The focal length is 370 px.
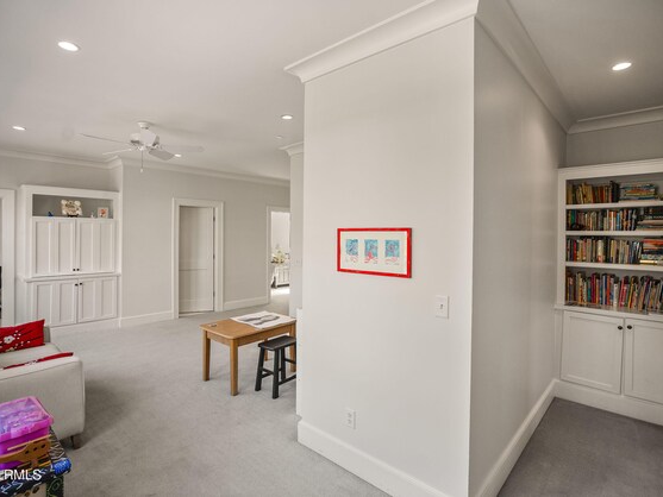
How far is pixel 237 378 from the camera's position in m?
3.53

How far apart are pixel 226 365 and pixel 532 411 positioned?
3047 millimetres

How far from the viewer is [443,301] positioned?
1.93 m

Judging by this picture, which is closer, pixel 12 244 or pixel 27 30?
pixel 27 30

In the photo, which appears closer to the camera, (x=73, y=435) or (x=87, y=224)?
(x=73, y=435)

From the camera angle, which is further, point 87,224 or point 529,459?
point 87,224

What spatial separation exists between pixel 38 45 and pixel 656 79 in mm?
4388

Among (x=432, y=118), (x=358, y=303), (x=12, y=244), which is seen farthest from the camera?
(x=12, y=244)

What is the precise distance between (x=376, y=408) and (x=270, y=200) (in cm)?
634

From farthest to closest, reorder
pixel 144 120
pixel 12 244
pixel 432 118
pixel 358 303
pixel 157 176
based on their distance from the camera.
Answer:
pixel 157 176 → pixel 12 244 → pixel 144 120 → pixel 358 303 → pixel 432 118

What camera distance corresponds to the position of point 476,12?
1789 mm

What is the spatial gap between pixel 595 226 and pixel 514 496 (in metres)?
2.54

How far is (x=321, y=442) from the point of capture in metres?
2.50

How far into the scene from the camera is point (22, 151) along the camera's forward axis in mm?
5414

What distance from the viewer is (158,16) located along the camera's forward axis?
6.86 ft

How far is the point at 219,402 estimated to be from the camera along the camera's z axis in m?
3.29

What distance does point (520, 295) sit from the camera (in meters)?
2.58

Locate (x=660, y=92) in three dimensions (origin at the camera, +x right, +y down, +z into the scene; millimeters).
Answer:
(2655, -1265, 3005)

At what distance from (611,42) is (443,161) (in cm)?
147

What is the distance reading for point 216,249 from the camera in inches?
279

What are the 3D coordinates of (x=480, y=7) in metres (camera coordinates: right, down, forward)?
(0.72, -1.17, 1.80)

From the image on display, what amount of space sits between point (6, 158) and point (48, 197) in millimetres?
754

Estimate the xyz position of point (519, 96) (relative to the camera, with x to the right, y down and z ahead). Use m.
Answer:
(1.26, -1.02, 2.49)
